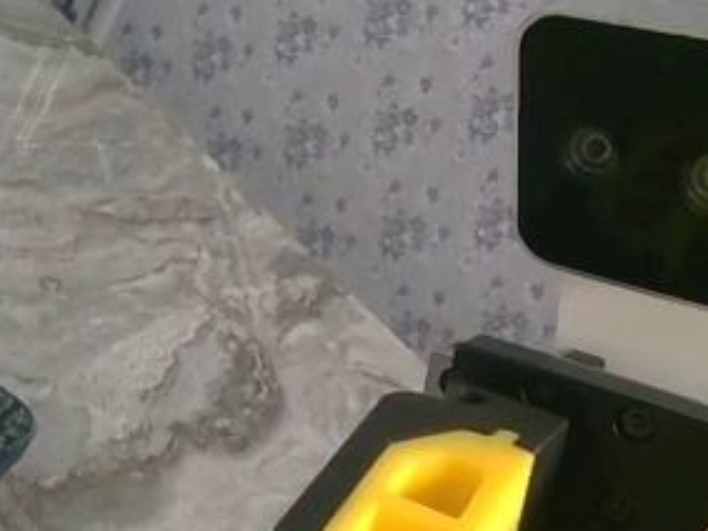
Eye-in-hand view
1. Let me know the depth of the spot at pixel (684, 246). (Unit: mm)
141
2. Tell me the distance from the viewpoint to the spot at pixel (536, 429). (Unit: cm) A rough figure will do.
15
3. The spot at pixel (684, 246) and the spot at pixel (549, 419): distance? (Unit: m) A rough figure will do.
0.03
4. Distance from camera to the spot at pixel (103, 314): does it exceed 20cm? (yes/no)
yes
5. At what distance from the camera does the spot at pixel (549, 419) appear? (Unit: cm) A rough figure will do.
15
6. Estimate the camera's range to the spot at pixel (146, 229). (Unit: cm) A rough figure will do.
70
